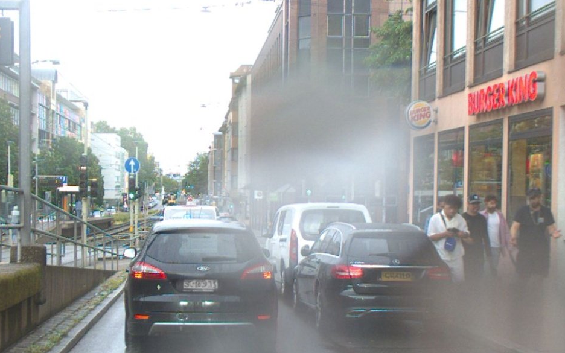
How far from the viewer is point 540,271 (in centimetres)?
1442

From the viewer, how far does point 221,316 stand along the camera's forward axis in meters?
10.5

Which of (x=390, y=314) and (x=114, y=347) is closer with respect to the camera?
(x=114, y=347)

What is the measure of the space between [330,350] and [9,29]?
5.64 meters

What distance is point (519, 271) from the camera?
47.7ft

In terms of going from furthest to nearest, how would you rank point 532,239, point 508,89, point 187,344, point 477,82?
point 477,82
point 508,89
point 532,239
point 187,344

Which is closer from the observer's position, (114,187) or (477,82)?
(477,82)

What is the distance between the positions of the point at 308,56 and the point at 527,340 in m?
46.7

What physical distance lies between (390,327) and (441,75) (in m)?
11.1

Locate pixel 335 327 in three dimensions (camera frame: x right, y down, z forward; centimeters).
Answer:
(72, 194, 1313)

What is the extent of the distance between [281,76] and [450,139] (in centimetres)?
4115

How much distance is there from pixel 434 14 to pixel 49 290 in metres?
14.5

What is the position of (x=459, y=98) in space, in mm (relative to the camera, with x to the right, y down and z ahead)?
(3749, -1588, 21152)

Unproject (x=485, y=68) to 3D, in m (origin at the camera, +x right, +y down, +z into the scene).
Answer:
(3.96, -2.02, 19.57)

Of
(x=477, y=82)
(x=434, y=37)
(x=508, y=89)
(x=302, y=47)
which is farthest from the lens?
(x=302, y=47)

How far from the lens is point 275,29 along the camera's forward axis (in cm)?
6849

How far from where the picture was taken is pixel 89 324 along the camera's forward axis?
1306 centimetres

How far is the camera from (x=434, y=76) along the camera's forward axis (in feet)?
76.2

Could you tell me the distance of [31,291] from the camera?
11.1 m

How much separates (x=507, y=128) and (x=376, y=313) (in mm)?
6474

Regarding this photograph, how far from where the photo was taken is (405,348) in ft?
40.3

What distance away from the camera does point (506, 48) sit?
17944mm

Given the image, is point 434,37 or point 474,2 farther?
point 434,37
